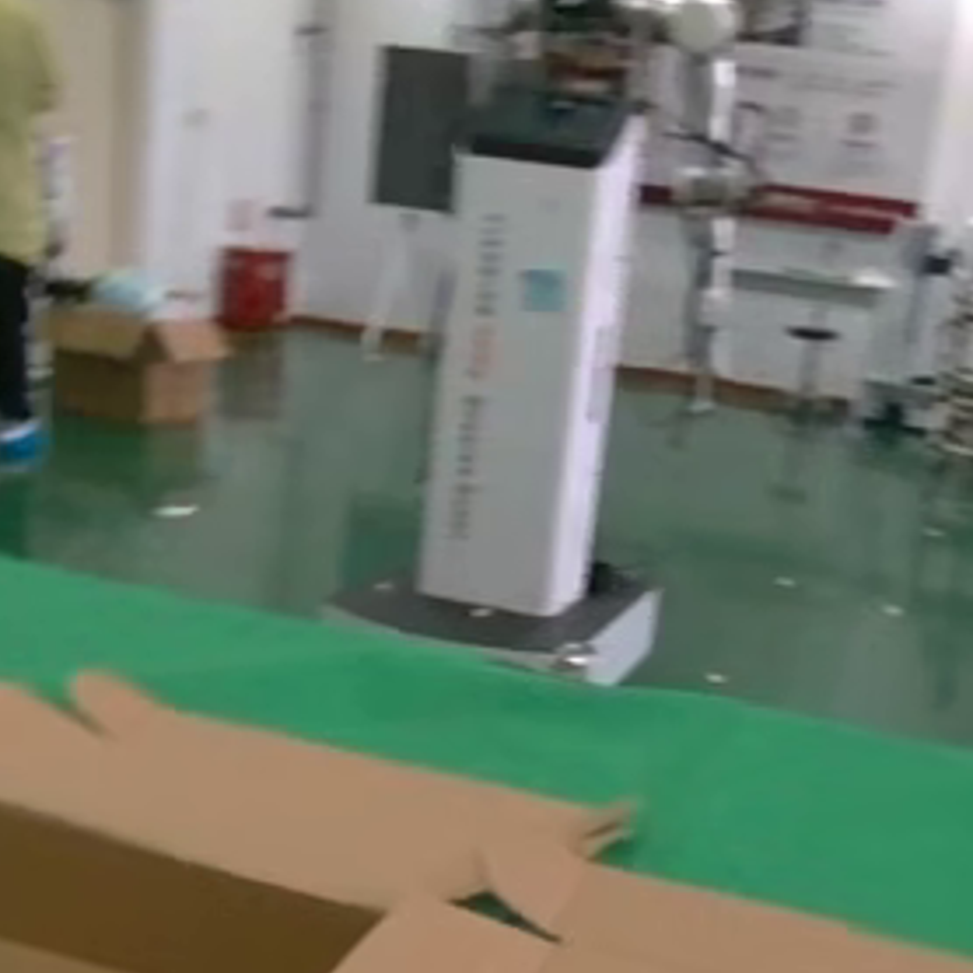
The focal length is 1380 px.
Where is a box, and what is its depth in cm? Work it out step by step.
Location: (127, 369)
Edges: (54, 365), (215, 365)
Span in pixels = 215 - 54 = 161 px
True span ≈ 61.3 cm
Depth = focal length * true span / span in pixels = 1380 * 61.3 / 161 = 525.4 cm
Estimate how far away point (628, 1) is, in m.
2.560
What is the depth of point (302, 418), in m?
5.728
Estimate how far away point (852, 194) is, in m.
6.598
